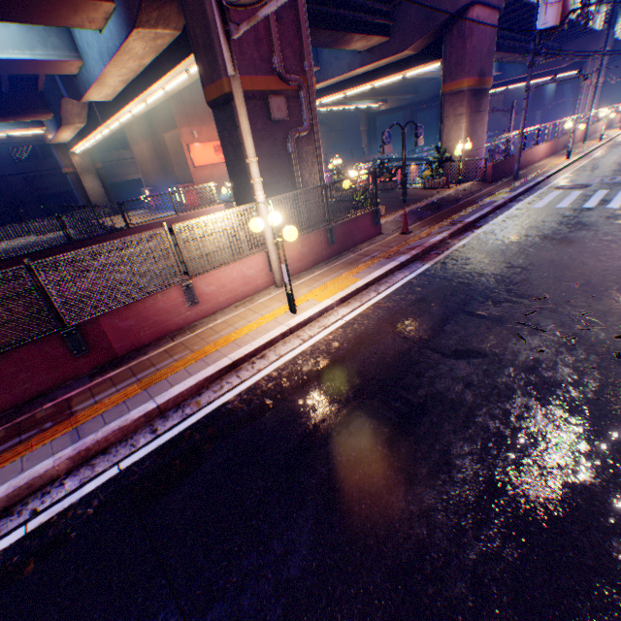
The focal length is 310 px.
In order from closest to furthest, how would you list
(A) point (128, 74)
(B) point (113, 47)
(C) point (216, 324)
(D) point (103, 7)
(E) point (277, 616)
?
(E) point (277, 616) < (C) point (216, 324) < (D) point (103, 7) < (B) point (113, 47) < (A) point (128, 74)

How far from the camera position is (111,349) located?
6.18 m

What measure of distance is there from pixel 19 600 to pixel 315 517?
2.94 m

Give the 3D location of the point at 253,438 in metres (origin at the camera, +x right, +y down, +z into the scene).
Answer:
(-0.78, 1.76, 4.29)

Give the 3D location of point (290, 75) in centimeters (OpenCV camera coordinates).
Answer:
(-57, -678, 895)

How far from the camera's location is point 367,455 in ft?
12.4

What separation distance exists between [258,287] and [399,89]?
4829 centimetres

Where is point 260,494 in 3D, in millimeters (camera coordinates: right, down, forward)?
(-573, 2109, 3561)

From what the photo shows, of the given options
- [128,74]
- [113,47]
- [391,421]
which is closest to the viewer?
[391,421]

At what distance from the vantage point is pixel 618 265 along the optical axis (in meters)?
7.06

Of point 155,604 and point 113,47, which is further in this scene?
point 113,47

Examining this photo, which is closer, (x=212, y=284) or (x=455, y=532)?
(x=455, y=532)

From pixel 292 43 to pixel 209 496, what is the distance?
11004 millimetres

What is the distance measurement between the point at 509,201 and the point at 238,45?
481 inches

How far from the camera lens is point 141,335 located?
6496 millimetres

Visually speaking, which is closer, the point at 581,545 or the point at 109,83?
the point at 581,545

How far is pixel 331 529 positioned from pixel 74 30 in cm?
1867

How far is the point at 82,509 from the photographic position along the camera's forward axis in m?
3.73

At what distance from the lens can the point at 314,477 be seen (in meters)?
3.64

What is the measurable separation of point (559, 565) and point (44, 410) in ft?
23.2

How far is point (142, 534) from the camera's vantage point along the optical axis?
337 centimetres

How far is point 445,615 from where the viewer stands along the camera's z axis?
2.44m

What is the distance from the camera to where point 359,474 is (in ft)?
11.8
